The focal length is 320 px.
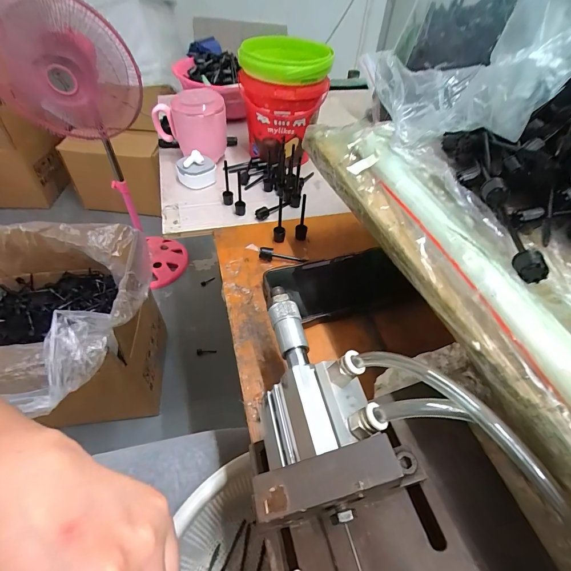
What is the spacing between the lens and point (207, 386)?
42.01 inches

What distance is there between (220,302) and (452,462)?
106.7cm

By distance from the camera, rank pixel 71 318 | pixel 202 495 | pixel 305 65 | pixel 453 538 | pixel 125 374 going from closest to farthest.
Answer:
pixel 453 538 < pixel 202 495 < pixel 305 65 < pixel 71 318 < pixel 125 374

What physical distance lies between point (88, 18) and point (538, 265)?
3.099ft

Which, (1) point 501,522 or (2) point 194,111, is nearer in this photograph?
(1) point 501,522

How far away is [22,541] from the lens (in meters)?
0.13

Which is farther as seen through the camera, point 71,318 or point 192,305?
point 192,305

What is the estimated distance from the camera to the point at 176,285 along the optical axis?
1264mm

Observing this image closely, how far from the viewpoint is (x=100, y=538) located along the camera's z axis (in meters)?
0.14

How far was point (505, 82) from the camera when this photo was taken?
0.21 meters

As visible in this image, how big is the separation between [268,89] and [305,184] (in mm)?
141

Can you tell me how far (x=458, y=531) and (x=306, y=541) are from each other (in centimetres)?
8.8

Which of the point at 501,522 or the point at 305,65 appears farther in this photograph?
the point at 305,65

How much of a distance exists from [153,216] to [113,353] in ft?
3.37

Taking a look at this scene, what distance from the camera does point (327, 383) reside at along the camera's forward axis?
0.19 metres

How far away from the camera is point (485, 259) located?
181mm

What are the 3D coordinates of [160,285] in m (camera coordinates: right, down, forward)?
(-0.489, -0.001, 1.259)

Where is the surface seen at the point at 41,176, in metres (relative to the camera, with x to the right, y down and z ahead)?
(-1.109, -0.497, 1.460)

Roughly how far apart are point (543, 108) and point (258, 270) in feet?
0.97

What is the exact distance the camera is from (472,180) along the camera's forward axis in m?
0.25

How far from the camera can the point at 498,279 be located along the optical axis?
0.17m

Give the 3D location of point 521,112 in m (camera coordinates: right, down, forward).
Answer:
(0.150, -0.110, 0.205)

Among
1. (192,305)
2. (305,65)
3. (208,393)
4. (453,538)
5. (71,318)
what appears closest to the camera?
(453,538)
